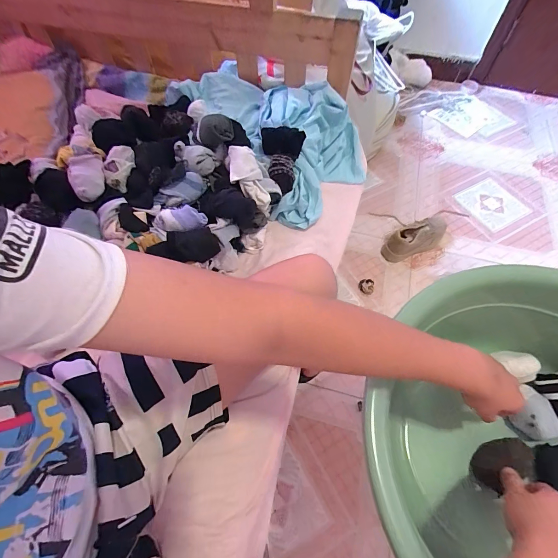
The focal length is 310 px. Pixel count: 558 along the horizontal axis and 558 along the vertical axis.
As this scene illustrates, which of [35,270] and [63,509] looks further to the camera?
[63,509]

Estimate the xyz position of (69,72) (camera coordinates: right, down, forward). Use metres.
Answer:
(-0.710, -0.699, 1.049)

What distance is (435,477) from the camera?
0.47m

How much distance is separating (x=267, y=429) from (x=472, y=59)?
2.04 metres

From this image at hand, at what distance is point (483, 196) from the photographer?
4.367 ft

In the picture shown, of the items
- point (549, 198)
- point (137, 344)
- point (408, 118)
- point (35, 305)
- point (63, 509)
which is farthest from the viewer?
point (408, 118)

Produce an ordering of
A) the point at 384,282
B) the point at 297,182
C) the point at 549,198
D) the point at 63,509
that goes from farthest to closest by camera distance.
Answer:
1. the point at 549,198
2. the point at 384,282
3. the point at 297,182
4. the point at 63,509

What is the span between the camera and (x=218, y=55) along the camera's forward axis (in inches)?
35.12

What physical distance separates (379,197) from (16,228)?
1.32 metres

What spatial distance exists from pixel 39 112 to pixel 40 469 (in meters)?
1.01

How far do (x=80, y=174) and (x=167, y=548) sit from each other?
27.45 inches

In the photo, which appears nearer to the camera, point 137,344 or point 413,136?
point 137,344

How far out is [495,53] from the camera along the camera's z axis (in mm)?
1593

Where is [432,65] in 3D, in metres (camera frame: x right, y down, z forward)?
(0.817, -1.140, 1.649)

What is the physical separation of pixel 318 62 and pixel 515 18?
131.9 centimetres

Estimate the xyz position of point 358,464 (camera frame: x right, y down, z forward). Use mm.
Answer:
(214, 499, 831)

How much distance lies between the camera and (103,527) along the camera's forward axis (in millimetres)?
349

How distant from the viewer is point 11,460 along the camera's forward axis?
0.23 metres

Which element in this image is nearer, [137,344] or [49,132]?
[137,344]

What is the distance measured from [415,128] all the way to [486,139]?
0.35 m

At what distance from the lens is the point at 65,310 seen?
0.633 ft

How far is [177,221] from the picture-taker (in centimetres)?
61.4

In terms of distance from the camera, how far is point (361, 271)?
3.829 feet
